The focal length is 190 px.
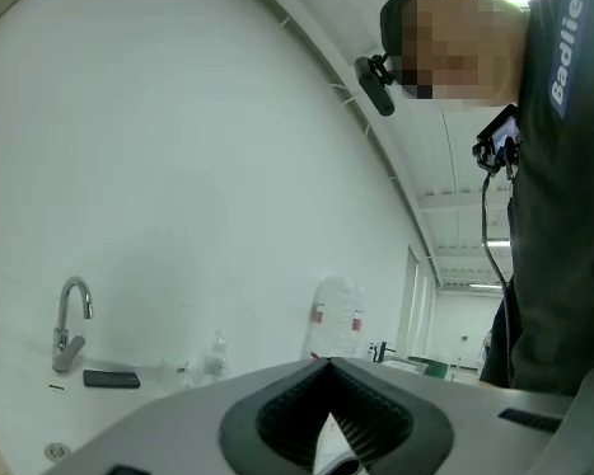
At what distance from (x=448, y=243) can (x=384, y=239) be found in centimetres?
251.0

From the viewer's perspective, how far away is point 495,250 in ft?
8.504

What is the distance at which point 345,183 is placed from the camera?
138.8cm

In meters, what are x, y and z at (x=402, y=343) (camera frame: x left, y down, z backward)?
(-1.668, 1.685, -2.476)

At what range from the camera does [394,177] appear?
218.8cm

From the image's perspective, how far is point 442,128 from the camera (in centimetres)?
150.7

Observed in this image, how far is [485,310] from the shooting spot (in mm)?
3146

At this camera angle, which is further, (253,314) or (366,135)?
(366,135)

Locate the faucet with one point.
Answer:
(61, 351)

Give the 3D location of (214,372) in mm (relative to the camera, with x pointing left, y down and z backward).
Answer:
(258, 385, -468)

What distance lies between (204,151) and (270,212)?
37.0cm

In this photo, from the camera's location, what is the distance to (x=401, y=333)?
2416 millimetres

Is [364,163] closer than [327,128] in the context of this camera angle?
No

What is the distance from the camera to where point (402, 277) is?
7.503ft

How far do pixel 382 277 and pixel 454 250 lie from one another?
2.834 m

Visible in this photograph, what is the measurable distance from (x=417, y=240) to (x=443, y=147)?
1848 millimetres

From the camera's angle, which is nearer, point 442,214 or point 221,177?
point 221,177

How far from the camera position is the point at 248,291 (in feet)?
2.508
